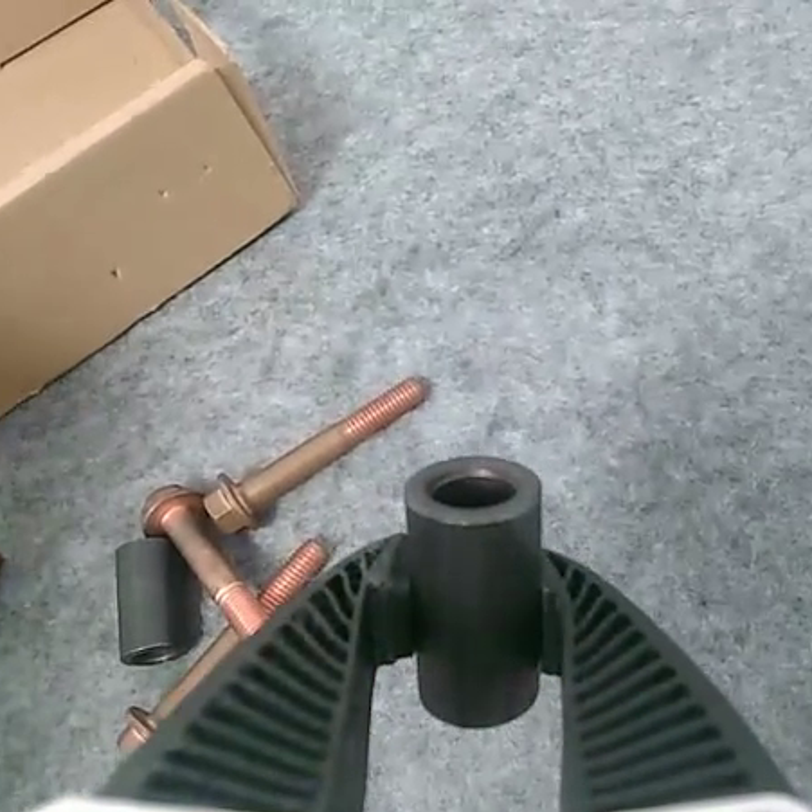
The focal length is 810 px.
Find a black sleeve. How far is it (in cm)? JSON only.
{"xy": [470, 539], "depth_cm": 11.2}
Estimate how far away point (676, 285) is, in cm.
26.8
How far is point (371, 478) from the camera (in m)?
0.258
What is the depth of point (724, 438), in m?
0.243
